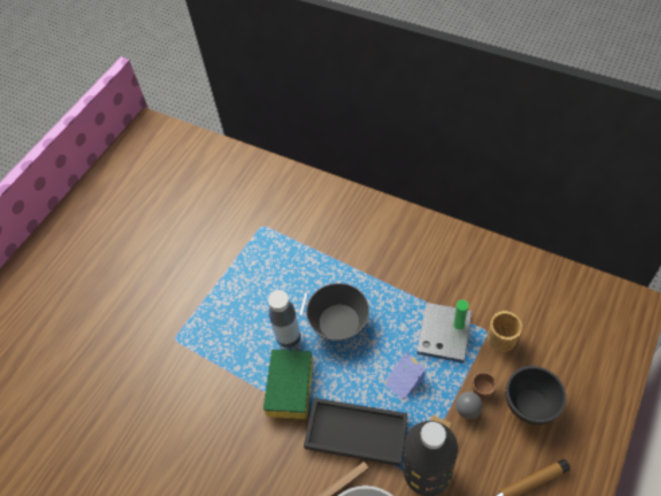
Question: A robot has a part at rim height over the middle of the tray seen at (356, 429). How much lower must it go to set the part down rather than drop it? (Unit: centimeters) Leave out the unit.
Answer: 1.0

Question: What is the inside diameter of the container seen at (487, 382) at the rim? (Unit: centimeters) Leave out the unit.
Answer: 3.3

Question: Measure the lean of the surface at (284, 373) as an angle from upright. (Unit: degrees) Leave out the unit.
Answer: 90

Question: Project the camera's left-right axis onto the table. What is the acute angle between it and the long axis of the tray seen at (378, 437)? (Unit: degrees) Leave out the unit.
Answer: 11

